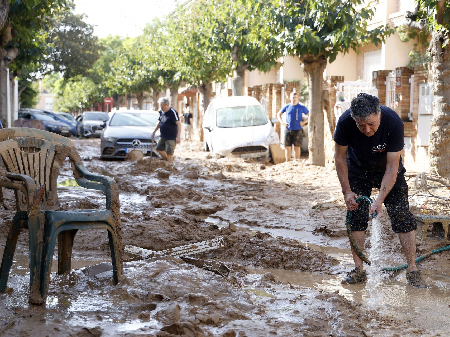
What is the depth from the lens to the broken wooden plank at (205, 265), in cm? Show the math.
Edge pixels: (181, 257), (228, 275)
Real span parallel to the image plane ~ 40.5 cm
Apparent span = sqrt((228 - 181)**2 + (275 - 257)**2) = 50 px
Focal length ~ 540 px
Distance from the camera = focal length * real span / apparent span = 540 * 40.5 / 50 = 437.4 cm
